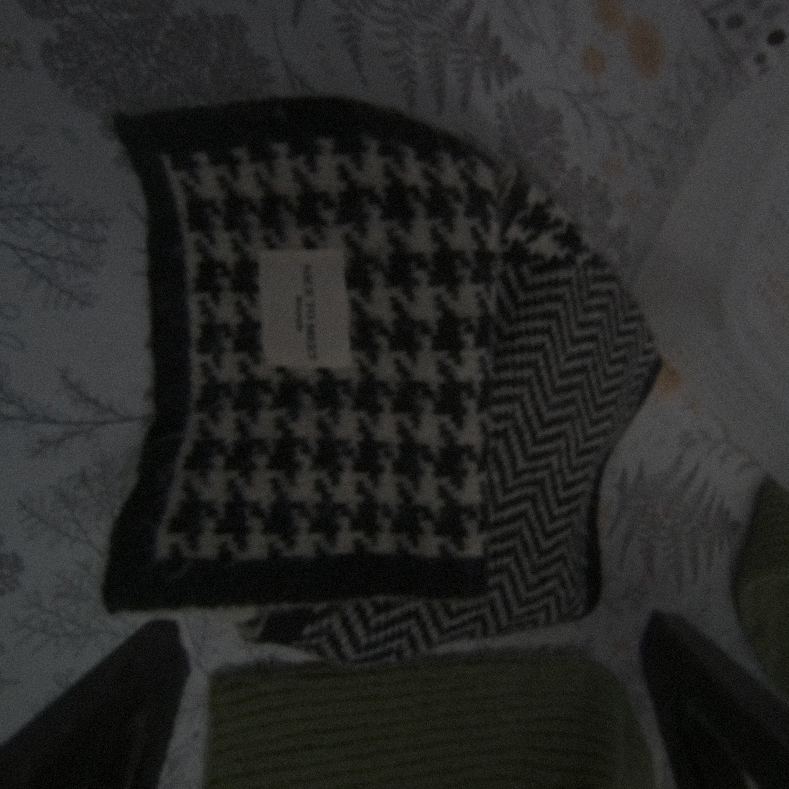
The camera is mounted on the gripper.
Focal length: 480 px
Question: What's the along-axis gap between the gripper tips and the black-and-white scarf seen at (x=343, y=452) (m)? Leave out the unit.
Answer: 0.112

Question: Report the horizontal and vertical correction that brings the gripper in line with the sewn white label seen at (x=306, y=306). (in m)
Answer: 0.043 to the left, then 0.013 up

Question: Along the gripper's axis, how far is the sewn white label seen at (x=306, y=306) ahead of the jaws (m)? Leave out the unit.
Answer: 0.138

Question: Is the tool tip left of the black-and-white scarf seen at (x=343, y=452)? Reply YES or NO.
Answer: NO

